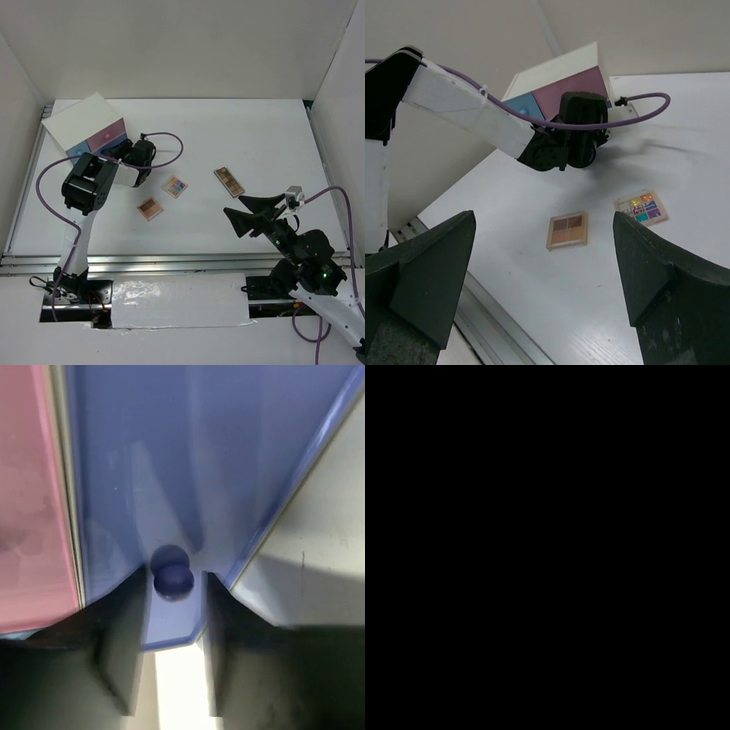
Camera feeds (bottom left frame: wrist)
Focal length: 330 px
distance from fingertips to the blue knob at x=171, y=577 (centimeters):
1.0
